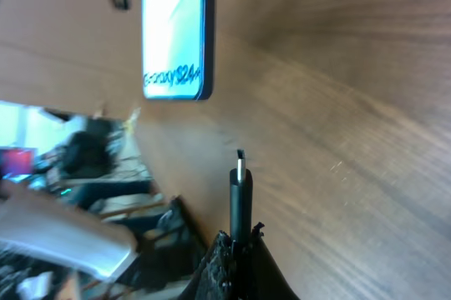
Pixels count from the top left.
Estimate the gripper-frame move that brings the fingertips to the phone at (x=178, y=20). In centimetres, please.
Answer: left: 3.6 cm, up: 7.4 cm and forward: 8.6 cm
